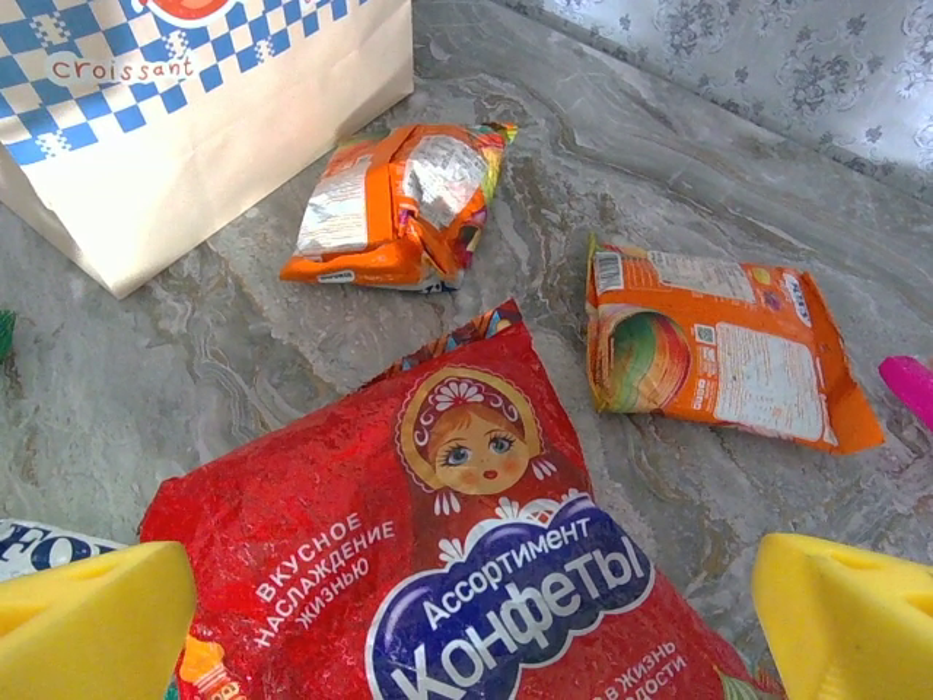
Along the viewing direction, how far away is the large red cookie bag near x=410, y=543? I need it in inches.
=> About 9.2 inches.
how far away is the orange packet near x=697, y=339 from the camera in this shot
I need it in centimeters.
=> Close to 31.4 centimeters.
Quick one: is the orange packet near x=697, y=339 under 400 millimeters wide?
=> yes
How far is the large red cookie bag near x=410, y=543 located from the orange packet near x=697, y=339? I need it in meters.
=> The distance is about 0.190 meters.
